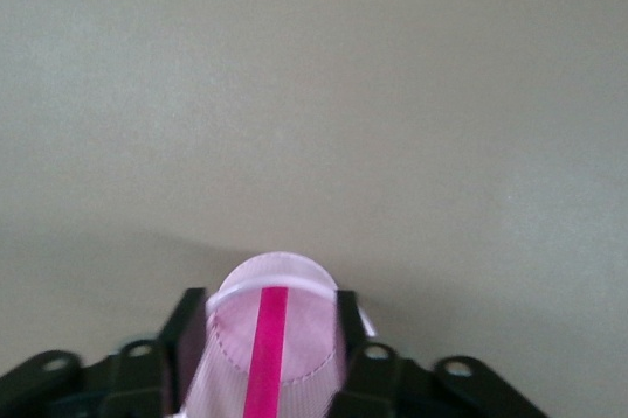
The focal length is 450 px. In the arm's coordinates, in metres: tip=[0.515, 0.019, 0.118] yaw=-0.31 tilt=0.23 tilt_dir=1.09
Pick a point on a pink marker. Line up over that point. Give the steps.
Pink marker: at (264, 378)
Spot straight below the gripper: (273, 305)
Gap right in the picture ≈ -0.004 m
Gap up in the picture ≈ -0.027 m
Picture right, in the arm's axes = (cos(yaw), sin(yaw)) = (cos(-0.31), sin(-0.31)) = (0.952, -0.305)
Picture up, in the arm's axes = (-sin(yaw), cos(yaw)) = (0.305, 0.952)
Move = gap right × picture right + gap up × picture up = -0.004 × (0.952, -0.305) + (-0.027) × (0.305, 0.952) = (-0.012, -0.024) m
Target = tip + move = (0.515, 0.019) + (-0.012, -0.024) = (0.503, -0.005) m
Distance to move = √((-0.012)² + (-0.024)²) = 0.027 m
Already lined up (within 0.02 m)? 0.027 ≥ 0.02, so no
